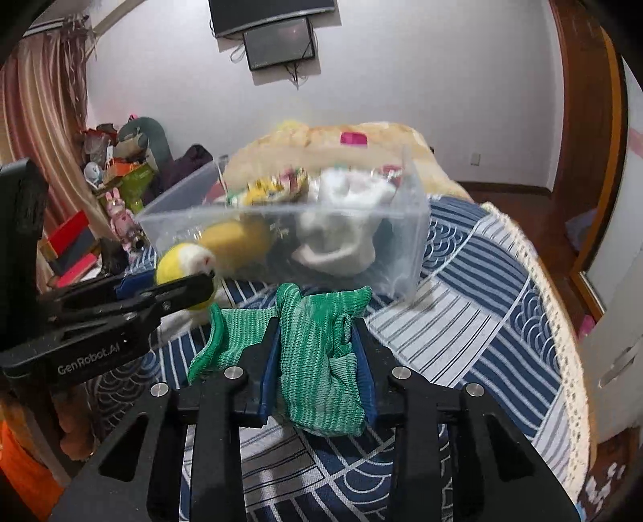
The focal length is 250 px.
Operator: Give me the range from the camera to the white cloth seen at column 342, row 237.
Robot: ~15.0 cm.
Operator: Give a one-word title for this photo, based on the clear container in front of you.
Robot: Bin
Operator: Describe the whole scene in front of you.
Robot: My gripper is holding a green knitted item over a surface covered with a blue and white patterned cloth. Behind it is a clear plastic bin with a white cloth and a yellow item inside, and a yellow and white ball sits beside the bin. In the background are a pale wall with a dark screen, a striped curtain, a cluttered pile of toys and other things, and a brown wooden door frame.
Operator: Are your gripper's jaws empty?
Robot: No, they hold a green knitted item.
Operator: How much farther than point column 428, row 290 is point column 457, row 115 from the camera?
Robot: ~100.8 cm.
